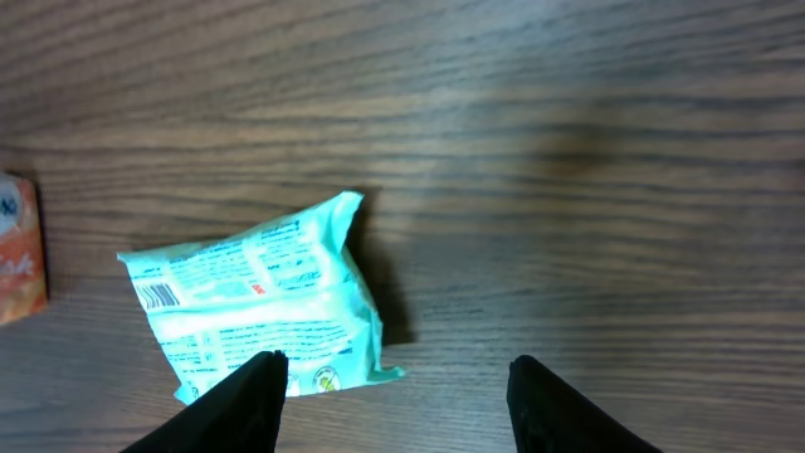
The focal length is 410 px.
Operator: How long is a straight line from the fingertips to the orange packet located at (23, 290)?
Robot: roughly 22.8 cm
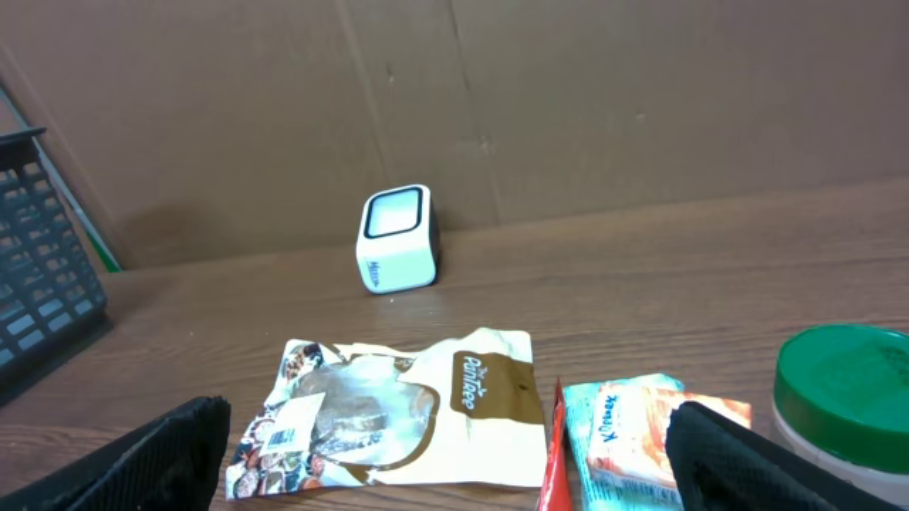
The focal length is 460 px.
Operator: How long is a straight line from the fingertips to the green cap?
Robot: roughly 19.3 cm
